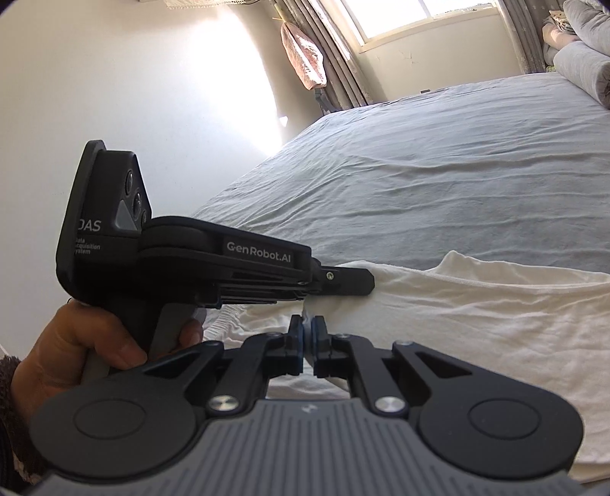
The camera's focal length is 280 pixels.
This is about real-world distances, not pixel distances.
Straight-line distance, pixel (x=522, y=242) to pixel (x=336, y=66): 2.5 m.
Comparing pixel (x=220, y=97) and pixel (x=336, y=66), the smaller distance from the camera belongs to pixel (x=220, y=97).
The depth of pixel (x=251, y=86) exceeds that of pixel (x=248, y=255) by 1.8 m.
